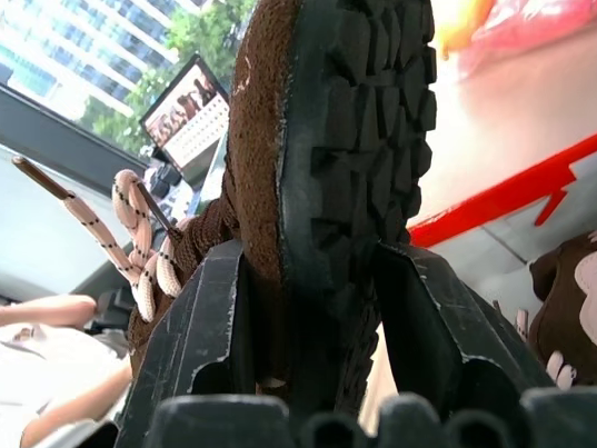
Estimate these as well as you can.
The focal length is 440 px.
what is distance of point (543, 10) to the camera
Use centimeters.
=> 32.2 centimeters
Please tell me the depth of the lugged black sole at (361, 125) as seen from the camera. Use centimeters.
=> 8.5 centimeters
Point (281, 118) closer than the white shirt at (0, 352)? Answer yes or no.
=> yes
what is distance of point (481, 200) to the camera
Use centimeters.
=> 24.2 centimeters
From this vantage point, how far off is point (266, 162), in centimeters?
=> 7.7 centimeters
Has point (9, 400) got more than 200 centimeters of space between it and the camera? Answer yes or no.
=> no
